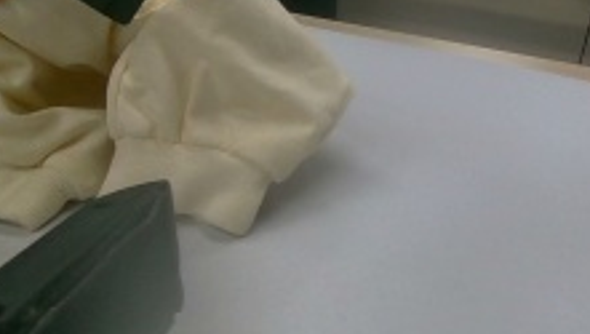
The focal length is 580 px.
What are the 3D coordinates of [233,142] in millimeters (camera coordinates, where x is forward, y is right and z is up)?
(275, -27, 11)

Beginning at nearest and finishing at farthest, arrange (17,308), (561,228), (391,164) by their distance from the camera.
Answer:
1. (17,308)
2. (561,228)
3. (391,164)

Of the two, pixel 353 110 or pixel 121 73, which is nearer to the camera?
pixel 121 73

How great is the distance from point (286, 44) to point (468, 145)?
0.432 ft

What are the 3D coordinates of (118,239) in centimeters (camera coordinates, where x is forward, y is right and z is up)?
(7.8, -2.1, -0.9)

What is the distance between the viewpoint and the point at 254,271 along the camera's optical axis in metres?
0.251

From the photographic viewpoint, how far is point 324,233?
0.884ft

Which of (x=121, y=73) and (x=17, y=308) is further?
(x=121, y=73)

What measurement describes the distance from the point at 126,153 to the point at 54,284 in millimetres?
222

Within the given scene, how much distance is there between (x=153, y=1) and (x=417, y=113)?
7.26 inches

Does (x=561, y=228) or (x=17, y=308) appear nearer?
(x=17, y=308)

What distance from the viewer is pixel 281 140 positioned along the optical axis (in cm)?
27.2

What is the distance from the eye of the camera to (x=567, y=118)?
1.192ft

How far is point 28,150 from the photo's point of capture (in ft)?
0.970

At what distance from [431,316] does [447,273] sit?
2.7cm

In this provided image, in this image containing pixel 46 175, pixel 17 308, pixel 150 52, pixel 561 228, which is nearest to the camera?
pixel 17 308

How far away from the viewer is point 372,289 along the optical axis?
9.12 inches

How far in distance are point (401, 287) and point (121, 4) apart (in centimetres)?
15.9

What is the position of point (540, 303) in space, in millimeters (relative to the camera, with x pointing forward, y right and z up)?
(213, 95, -53)

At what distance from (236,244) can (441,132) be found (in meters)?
0.158

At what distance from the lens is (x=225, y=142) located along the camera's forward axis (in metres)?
0.275

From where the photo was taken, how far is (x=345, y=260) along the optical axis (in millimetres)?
250

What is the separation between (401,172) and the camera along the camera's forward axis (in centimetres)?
31.7
